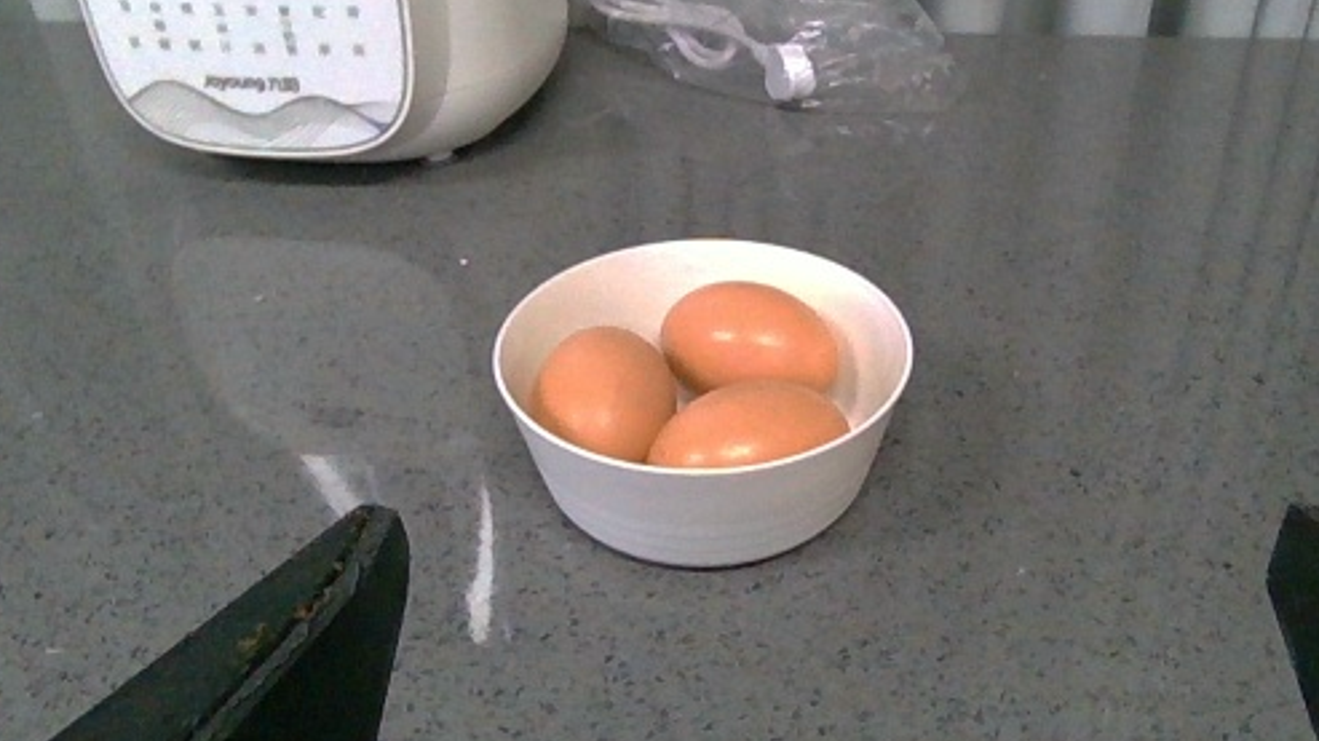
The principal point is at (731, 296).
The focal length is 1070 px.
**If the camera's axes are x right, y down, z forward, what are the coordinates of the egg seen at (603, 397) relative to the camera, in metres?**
[-0.035, 0.027, 0.293]

